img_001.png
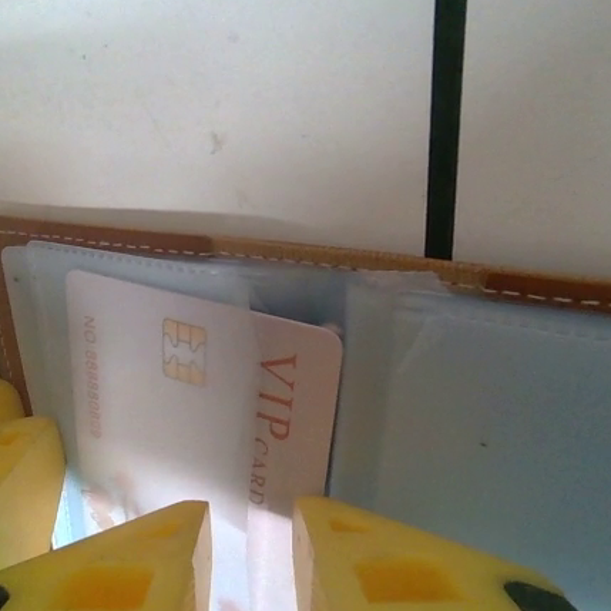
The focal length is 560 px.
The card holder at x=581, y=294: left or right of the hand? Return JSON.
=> {"result": "right"}
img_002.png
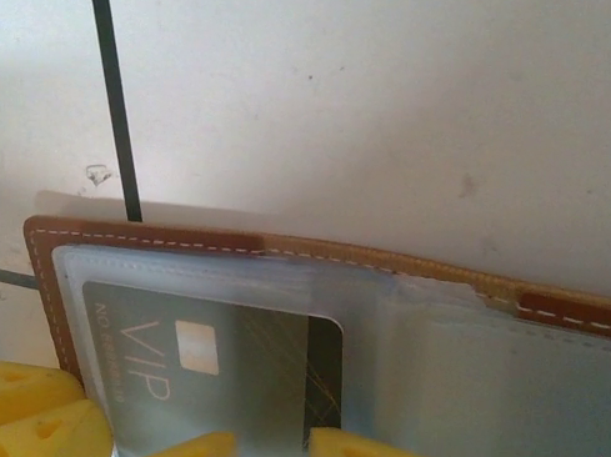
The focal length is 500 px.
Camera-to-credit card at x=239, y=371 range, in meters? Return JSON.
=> {"result_m": 0.092}
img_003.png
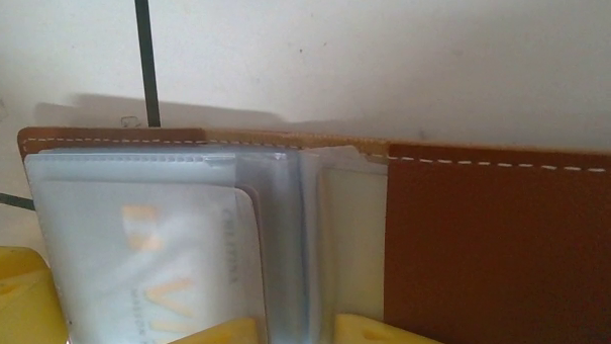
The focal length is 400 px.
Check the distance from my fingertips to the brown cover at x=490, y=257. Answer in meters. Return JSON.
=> {"result_m": 0.047}
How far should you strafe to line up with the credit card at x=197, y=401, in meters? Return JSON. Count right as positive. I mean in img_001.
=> {"right_m": -0.009}
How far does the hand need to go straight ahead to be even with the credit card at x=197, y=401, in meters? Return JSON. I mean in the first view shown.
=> {"result_m": 0.013}
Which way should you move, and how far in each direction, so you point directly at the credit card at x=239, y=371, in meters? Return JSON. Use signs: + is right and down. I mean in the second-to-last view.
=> {"right_m": -0.007, "down_m": -0.015}
